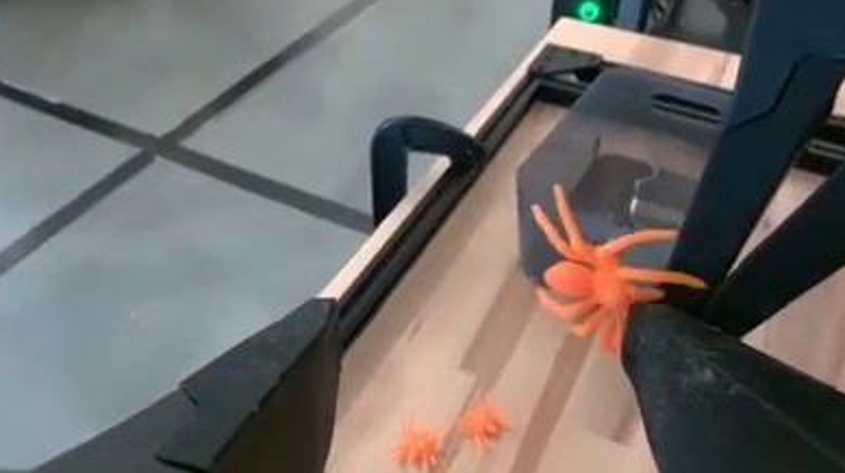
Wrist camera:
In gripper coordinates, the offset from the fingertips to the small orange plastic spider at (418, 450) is eighteen millimetres left, two hundred thirteen millimetres down and two hundred forty-one millimetres forward.
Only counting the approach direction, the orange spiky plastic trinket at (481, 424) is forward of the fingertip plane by two hundred fifty-seven millimetres.
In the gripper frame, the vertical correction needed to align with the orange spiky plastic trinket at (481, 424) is two hundred seven millimetres down.
